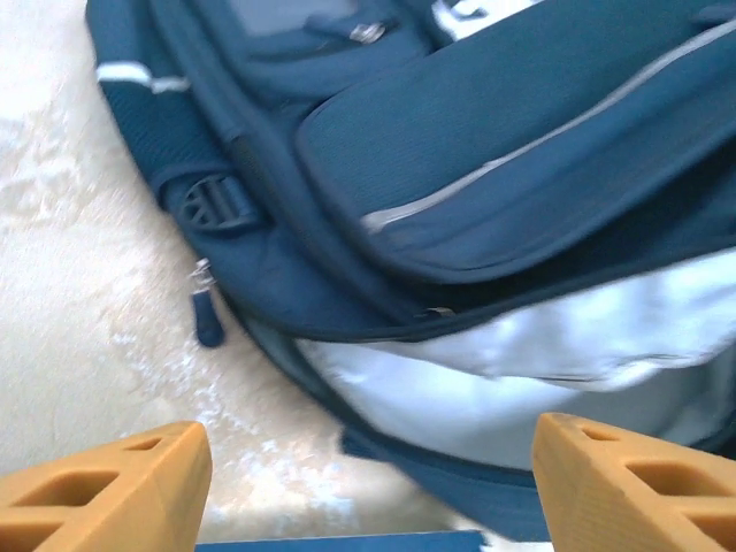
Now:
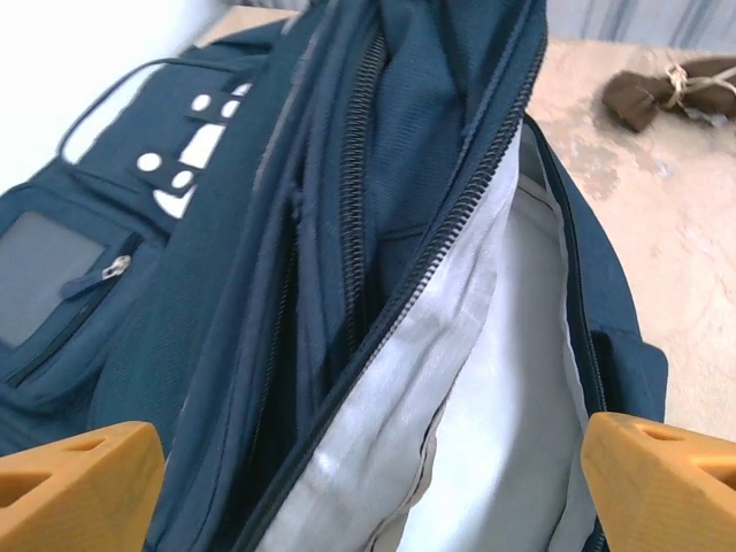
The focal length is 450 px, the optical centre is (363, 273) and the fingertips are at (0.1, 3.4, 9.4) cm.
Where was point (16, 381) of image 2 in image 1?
[255, 57]
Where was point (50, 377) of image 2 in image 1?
[282, 73]
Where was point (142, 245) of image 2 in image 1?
[397, 31]
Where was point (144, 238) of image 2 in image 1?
[402, 28]
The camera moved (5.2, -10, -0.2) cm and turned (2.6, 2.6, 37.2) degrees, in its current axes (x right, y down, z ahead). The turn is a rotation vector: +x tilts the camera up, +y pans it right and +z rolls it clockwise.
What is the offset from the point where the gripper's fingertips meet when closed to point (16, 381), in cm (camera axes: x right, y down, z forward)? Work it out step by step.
Match in image 1: (255, 57)
Lens distortion: small
With the camera's turn undone = (255, 57) rotated by (-2.6, -2.6, -37.2) degrees = (133, 192)
Disparity in y = 192 − 381 = -189 px
Pixels from centre = 192 − 273 = -81 px
Depth = (focal length × move down − pixels from centre × move ahead) ÷ disparity = (450 × (-10) − (-81) × (-0.2)) ÷ (-189) = (-4500 − 16.2) ÷ (-189) = -4516.2 ÷ (-189) = 23.9 cm
Right of the camera ≈ -18.7 cm
Down from the camera ≈ 5.8 cm
From the fingertips = (right, down, depth) − fingertips = (-18.7, 5.8, 23.9) − (0.1, 3.4, 9.4) = (-18.8, 2.4, 14.5) cm
Between the fingers? no
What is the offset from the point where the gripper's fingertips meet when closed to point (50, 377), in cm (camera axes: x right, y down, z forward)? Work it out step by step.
Match in image 1: (282, 73)
Lens distortion: small
With the camera's turn undone = (282, 73) rotated by (-2.6, -2.6, -37.2) degrees = (165, 188)
Disparity in y = 188 − 377 = -189 px
Pixels from centre = 188 − 273 = -85 px
Depth = (focal length × move down − pixels from centre × move ahead) ÷ disparity = (450 × (-10) − (-85) × (-0.2)) ÷ (-189) = (-4500 − 17) ÷ (-189) = -4517 ÷ (-189) = 23.9 cm
Right of the camera ≈ -16.9 cm
Down from the camera ≈ 5.6 cm
From the fingertips = (right, down, depth) − fingertips = (-16.9, 5.6, 23.9) − (0.1, 3.4, 9.4) = (-17.0, 2.2, 14.5) cm
Between the fingers? no
